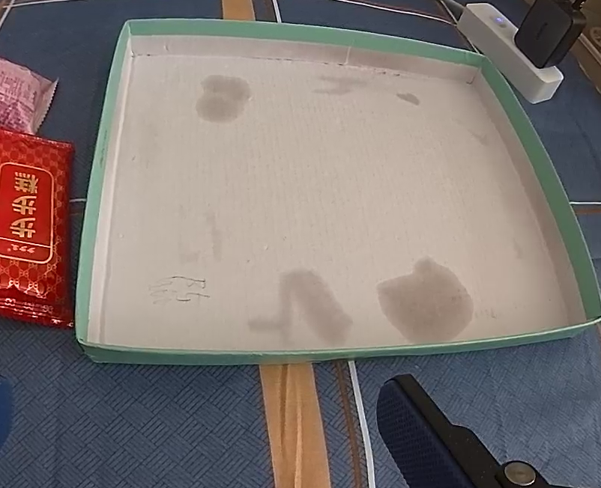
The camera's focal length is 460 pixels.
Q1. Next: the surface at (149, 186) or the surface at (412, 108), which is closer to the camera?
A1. the surface at (149, 186)

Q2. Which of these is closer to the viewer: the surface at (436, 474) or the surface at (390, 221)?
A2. Closer: the surface at (436, 474)

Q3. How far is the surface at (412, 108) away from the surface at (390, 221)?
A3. ~0.109 meters

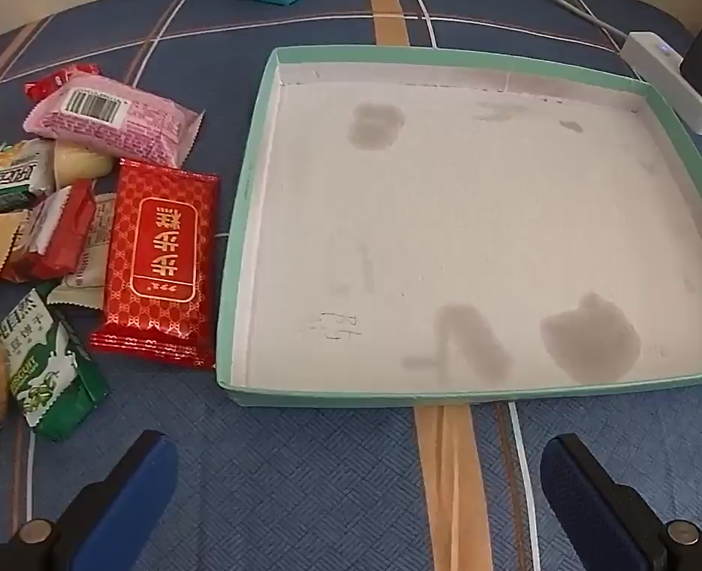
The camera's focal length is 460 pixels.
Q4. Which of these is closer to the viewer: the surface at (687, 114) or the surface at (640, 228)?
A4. Closer: the surface at (640, 228)

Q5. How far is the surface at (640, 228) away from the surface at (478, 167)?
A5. ~0.110 meters

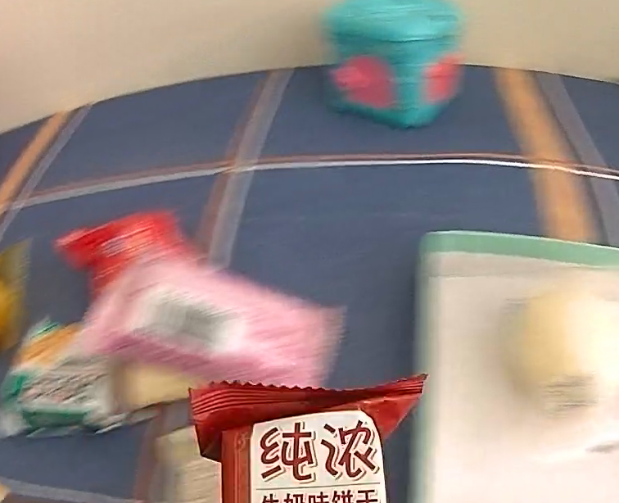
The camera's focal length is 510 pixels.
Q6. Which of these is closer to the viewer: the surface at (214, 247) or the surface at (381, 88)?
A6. Closer: the surface at (214, 247)

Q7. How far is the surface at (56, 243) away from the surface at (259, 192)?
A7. ~0.147 meters

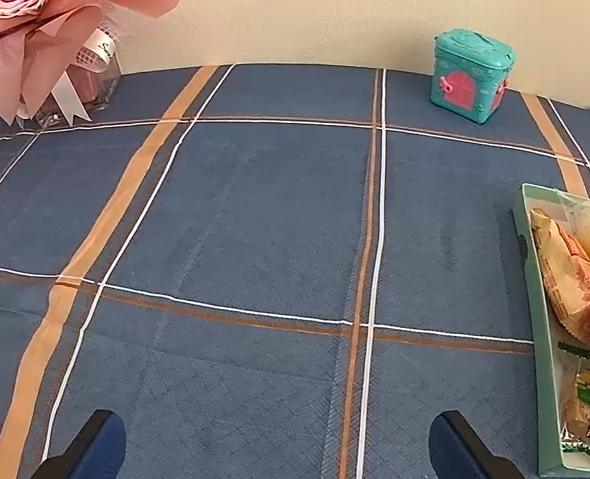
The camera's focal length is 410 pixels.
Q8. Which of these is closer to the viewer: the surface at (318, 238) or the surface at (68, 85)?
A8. Closer: the surface at (318, 238)

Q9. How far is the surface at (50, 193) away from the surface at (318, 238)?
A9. ~0.282 meters

